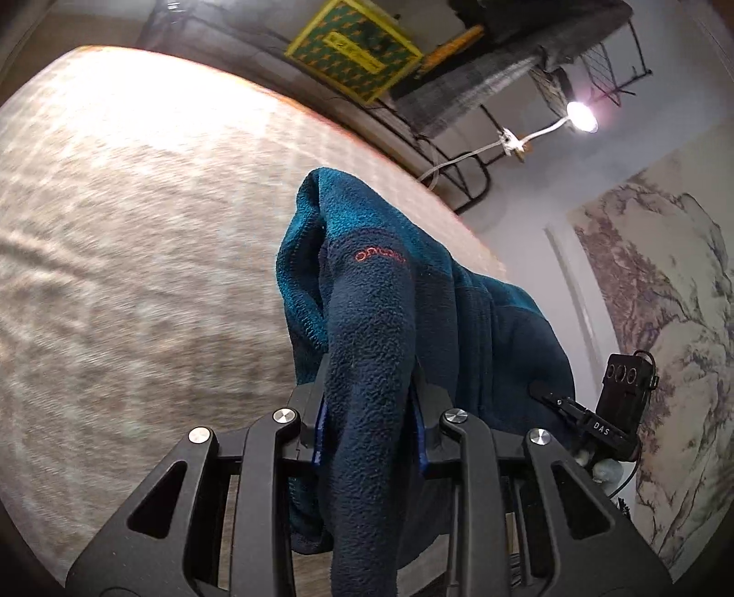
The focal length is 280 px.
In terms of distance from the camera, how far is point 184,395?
148mm

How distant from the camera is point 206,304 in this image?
0.185m

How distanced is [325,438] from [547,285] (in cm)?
139.6

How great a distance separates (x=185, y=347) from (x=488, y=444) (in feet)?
0.616

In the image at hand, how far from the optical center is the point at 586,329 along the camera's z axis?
38.14 inches

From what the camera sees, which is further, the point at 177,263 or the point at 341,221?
the point at 177,263

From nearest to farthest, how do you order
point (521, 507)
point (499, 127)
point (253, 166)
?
point (521, 507), point (253, 166), point (499, 127)

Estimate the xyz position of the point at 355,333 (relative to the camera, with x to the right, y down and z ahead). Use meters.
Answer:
(-0.005, 0.012, 0.089)

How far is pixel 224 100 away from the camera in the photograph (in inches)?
10.49

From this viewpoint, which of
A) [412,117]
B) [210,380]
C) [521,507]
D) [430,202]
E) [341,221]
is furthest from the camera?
[412,117]

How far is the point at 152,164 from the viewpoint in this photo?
18.0 cm

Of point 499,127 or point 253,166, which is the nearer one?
point 253,166

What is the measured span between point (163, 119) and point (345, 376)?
0.324 meters

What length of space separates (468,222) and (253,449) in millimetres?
1792

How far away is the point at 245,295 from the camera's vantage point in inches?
8.27

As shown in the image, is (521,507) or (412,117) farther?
(412,117)

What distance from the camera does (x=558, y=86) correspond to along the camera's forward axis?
637 mm

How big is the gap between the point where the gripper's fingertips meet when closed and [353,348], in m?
0.047

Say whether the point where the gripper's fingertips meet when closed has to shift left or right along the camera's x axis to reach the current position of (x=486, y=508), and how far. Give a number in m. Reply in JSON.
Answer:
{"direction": "right", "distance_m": 0.025}

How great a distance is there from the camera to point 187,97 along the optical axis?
226 millimetres

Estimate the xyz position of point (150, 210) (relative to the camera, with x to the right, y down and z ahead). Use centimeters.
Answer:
(-18.2, -6.9, 17.2)

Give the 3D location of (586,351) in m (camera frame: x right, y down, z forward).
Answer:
(0.929, 0.247, 0.944)

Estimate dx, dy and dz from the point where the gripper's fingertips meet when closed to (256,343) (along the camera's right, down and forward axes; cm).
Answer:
(-8.8, 0.3, 7.2)

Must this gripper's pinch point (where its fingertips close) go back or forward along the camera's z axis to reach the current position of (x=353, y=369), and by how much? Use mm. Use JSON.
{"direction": "back", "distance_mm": 45}

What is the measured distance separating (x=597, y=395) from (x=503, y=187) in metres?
1.285

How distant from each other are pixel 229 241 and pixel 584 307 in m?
1.333

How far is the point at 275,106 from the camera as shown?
32.9cm
